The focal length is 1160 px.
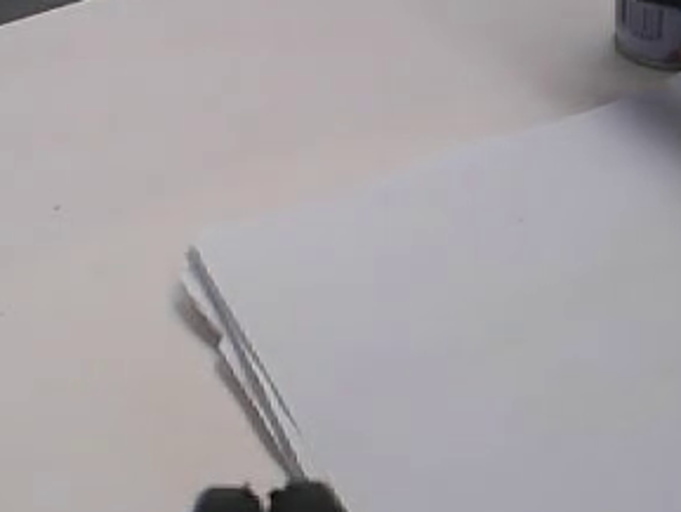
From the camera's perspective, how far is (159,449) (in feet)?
1.19

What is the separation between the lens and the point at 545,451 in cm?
33.7

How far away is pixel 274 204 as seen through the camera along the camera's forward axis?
47.3 cm

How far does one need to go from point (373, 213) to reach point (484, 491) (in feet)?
0.47

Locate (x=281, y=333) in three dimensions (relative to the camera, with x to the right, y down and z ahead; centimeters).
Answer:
(-2.0, 2.6, 39.1)

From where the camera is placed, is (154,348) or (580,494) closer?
(580,494)

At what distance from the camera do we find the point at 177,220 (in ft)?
1.55

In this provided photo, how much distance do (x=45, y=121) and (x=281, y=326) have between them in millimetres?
224

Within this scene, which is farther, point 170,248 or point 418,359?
point 170,248

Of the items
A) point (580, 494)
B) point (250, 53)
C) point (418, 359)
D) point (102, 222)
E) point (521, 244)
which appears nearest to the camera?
point (580, 494)

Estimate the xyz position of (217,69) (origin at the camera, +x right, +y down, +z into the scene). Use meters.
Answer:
(-0.061, -0.092, 0.578)

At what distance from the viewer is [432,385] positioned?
1.194 feet

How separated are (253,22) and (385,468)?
1.107ft

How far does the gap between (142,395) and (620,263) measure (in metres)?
0.17

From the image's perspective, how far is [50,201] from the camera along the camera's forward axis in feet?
1.63

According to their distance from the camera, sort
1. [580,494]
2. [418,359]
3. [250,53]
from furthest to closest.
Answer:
[250,53] → [418,359] → [580,494]

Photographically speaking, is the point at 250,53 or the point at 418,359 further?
the point at 250,53

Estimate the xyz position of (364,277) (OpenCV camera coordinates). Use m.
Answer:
(0.008, 0.008, 0.410)

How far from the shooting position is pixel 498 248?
415mm

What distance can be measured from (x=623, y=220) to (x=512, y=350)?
7.7 cm

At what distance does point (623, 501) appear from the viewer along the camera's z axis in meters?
0.32

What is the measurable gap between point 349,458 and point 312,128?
0.692 ft

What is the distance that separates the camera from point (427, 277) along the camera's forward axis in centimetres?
40.7
